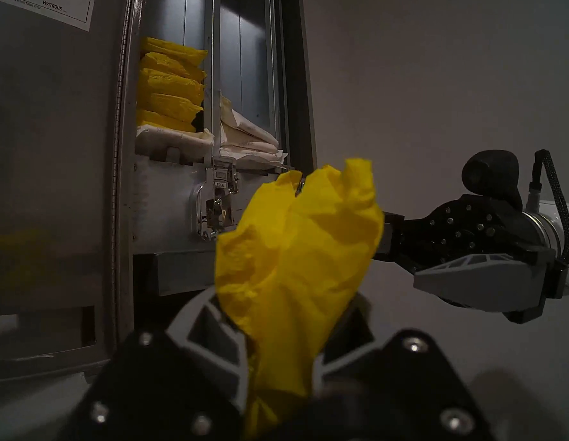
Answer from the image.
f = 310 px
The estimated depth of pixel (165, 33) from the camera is 42.5 centimetres.
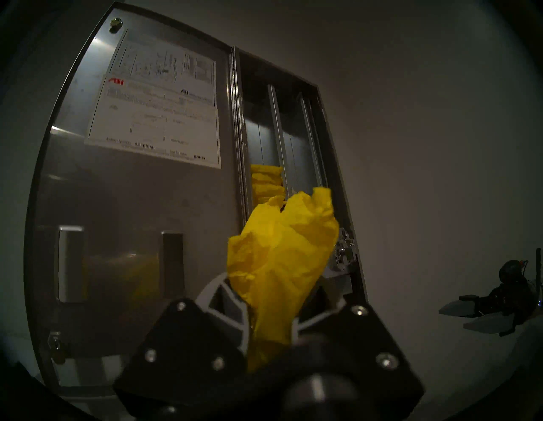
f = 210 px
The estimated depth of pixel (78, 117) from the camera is 22.7 centimetres.
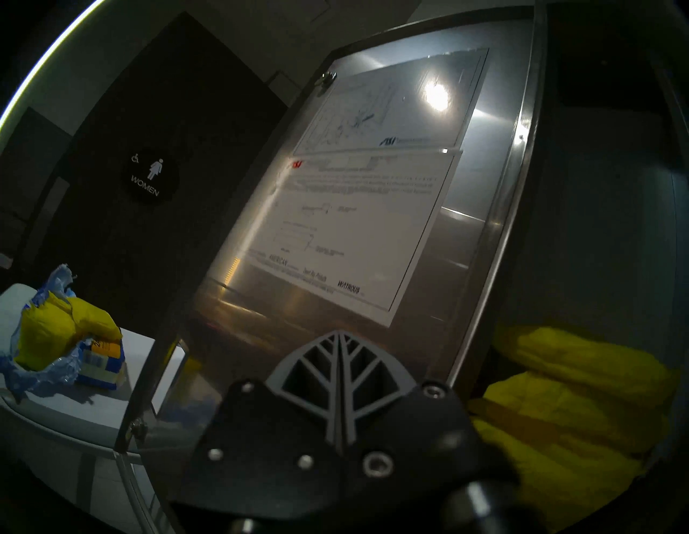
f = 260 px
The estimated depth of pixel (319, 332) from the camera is 18.0 centimetres.
